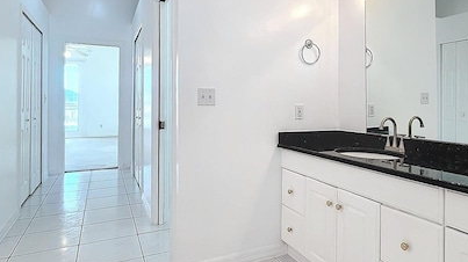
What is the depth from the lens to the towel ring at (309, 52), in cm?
251.7
